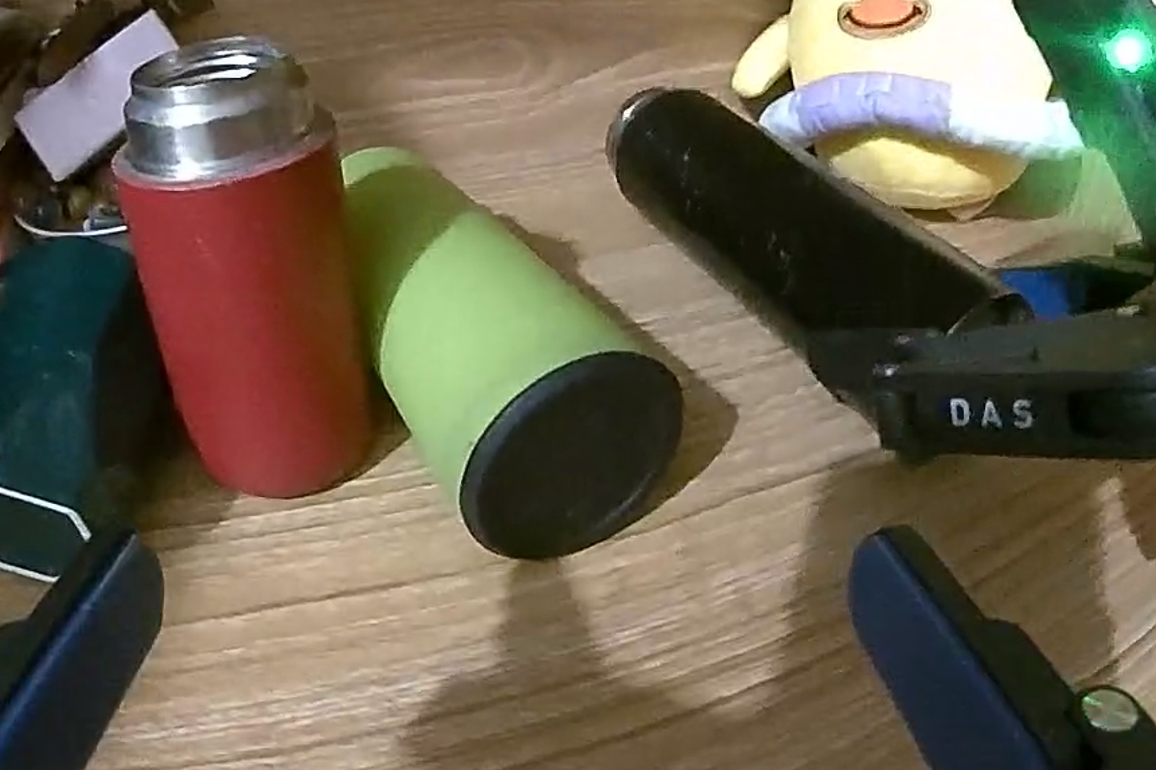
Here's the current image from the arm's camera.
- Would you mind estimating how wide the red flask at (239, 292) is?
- About 5.7cm
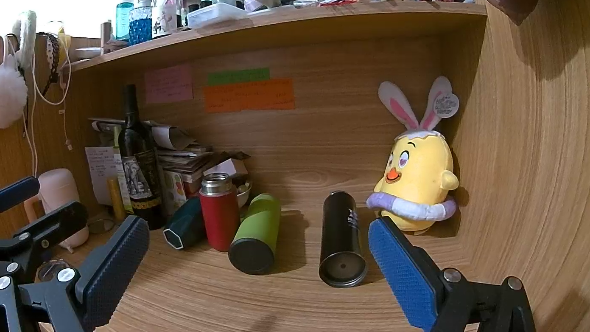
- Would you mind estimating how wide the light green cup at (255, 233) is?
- About 6.2cm
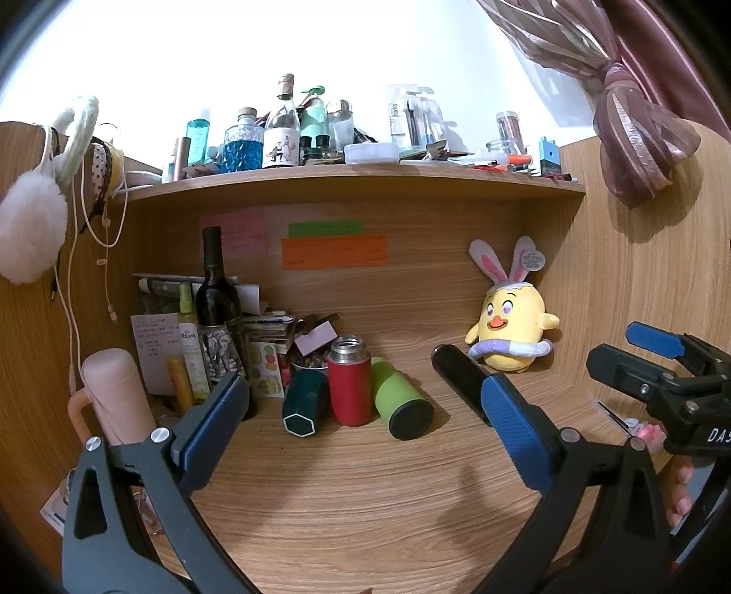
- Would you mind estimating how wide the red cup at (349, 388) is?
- About 5.8cm
